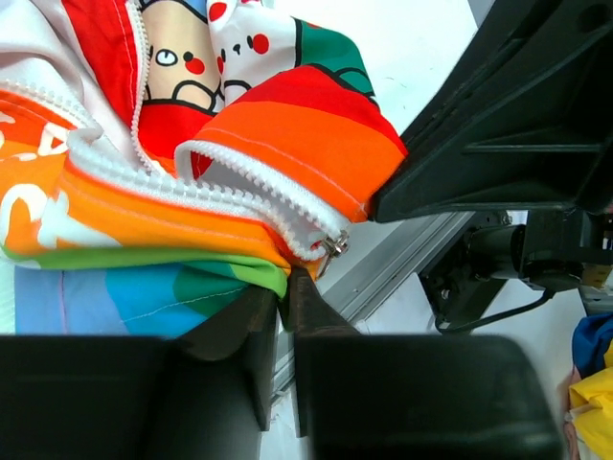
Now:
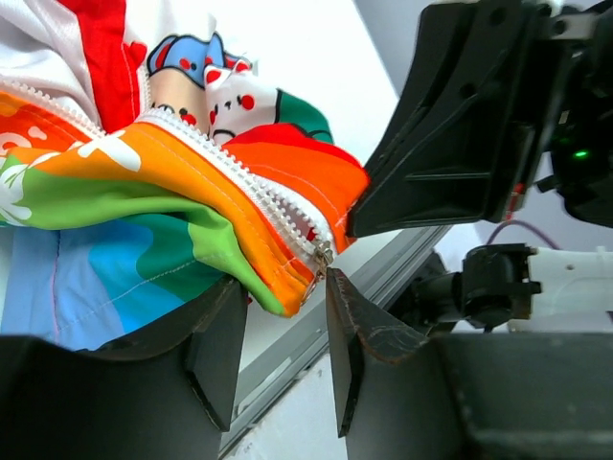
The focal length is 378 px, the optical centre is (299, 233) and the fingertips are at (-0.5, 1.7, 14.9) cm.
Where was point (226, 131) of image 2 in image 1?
[238, 82]
